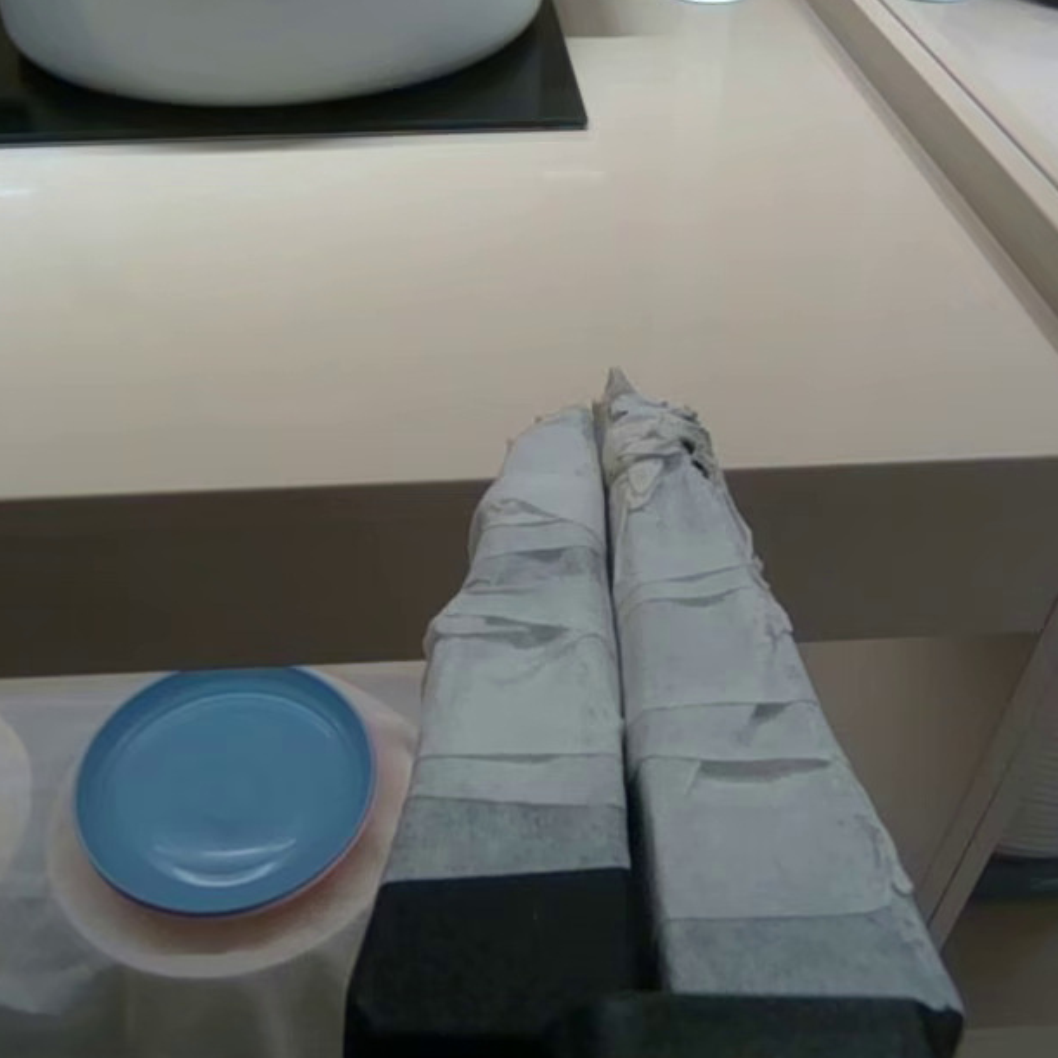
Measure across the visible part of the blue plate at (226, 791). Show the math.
Real span ≈ 19.1 cm
Opposite edges: (74, 796), (372, 788)
Apparent span = √((372 − 74)² + (796 − 788)²) = 298 px
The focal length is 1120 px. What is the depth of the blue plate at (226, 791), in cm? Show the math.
Distance = focal length × real span / apparent span = 1120 × 19.1 / 298 = 71.8 cm
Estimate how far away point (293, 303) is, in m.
0.43
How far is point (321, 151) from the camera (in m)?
0.54
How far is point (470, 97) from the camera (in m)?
0.58
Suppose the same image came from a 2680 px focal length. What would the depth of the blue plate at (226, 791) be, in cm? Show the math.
Distance = focal length × real span / apparent span = 2680 × 19.1 / 298 = 171.8 cm
